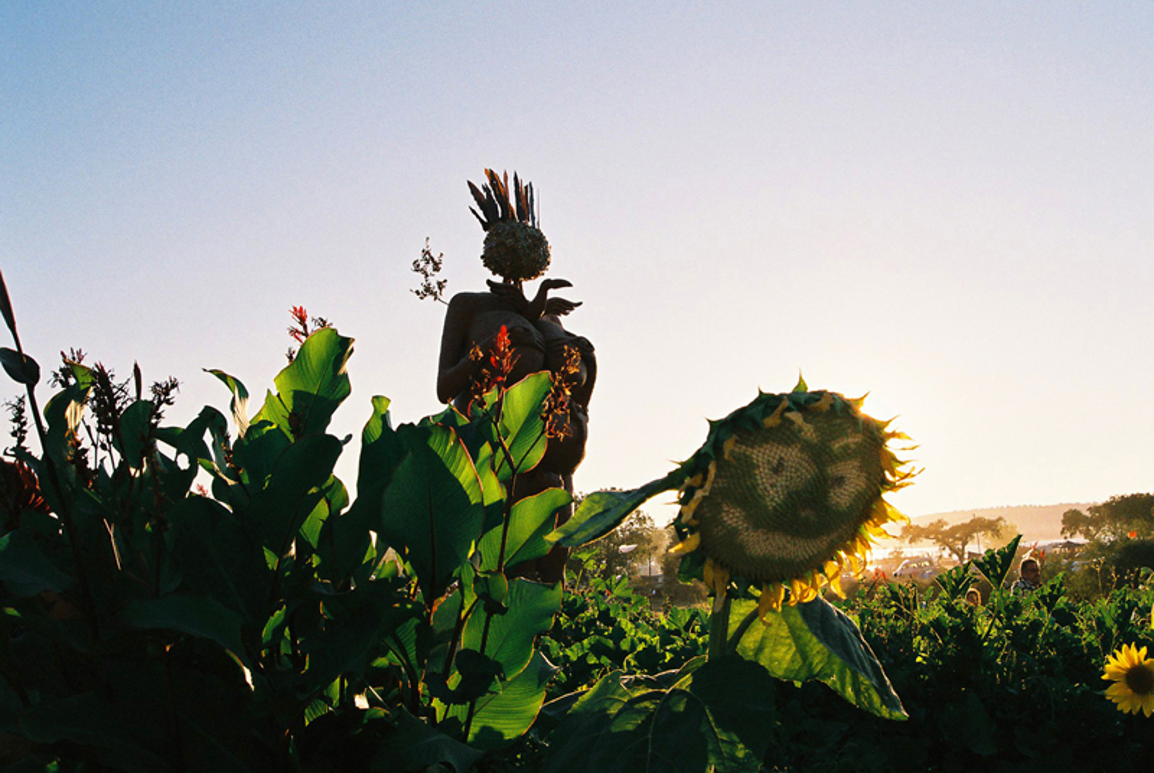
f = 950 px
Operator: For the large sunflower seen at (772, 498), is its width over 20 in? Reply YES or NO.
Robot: NO
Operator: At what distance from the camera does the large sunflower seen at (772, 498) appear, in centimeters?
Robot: 121.1
